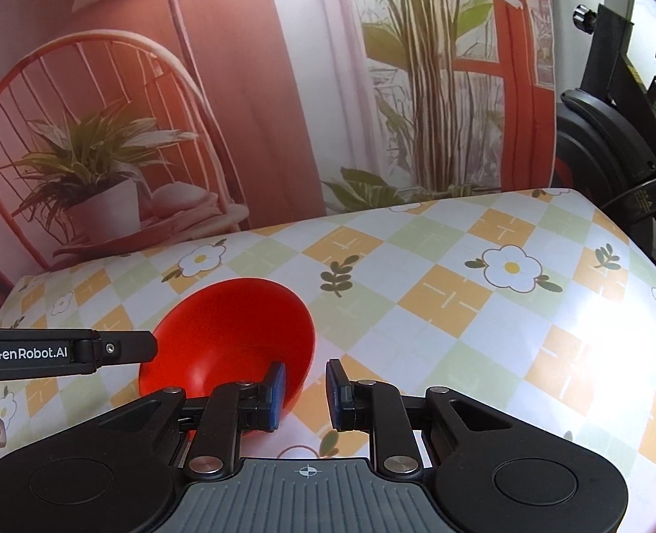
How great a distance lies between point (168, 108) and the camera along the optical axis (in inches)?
13.86

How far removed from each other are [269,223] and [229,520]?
47.8 centimetres

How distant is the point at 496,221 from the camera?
303mm

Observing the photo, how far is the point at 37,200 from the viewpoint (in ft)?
1.21

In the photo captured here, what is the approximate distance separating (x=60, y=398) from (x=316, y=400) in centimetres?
26.0

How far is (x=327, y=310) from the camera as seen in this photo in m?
0.26

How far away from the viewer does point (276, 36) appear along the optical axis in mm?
317

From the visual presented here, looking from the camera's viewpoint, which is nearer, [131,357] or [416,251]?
[131,357]

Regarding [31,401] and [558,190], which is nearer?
[31,401]

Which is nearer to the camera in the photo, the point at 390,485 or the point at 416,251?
the point at 390,485

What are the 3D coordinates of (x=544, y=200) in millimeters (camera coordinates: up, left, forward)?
(79, -249, 316)

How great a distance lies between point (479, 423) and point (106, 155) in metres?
0.50

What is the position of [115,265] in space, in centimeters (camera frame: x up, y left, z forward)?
(0.5, 28.1, 37.6)

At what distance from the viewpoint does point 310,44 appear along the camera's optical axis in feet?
1.09

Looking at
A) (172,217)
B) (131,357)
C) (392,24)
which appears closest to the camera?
(131,357)

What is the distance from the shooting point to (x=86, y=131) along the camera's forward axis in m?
0.33

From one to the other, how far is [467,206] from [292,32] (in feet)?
0.92

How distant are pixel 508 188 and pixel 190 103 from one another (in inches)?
19.05

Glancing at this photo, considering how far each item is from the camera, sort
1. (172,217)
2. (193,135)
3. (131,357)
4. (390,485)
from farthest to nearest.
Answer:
(172,217) > (193,135) > (131,357) > (390,485)

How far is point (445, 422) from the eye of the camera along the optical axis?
0.07 metres

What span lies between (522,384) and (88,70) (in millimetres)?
538

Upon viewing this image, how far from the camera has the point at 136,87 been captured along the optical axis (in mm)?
318

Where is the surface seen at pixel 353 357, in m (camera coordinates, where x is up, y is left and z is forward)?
(-0.063, -0.018, 0.224)
